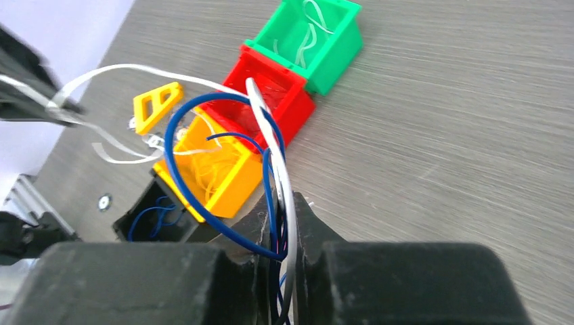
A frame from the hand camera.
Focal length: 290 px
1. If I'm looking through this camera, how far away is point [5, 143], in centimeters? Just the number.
75.9
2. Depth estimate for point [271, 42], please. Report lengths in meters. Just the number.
0.513
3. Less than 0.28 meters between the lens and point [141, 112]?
no
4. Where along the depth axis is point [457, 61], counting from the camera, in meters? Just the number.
0.389
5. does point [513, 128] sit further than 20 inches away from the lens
no
